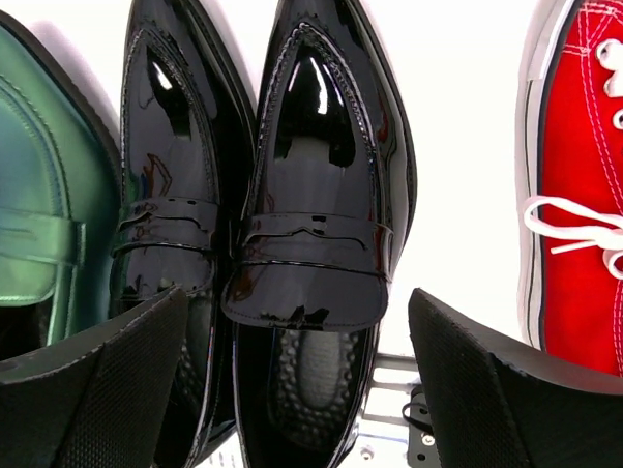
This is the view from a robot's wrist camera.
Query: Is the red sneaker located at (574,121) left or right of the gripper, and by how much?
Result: Right 0.137 metres.
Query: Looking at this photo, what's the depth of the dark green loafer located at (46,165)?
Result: Approx. 0.271 metres.
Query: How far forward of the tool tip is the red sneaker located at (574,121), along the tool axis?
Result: Approx. 0.094 metres.
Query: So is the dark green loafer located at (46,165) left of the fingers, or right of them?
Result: Left.
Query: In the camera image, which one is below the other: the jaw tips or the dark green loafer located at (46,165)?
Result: The jaw tips.
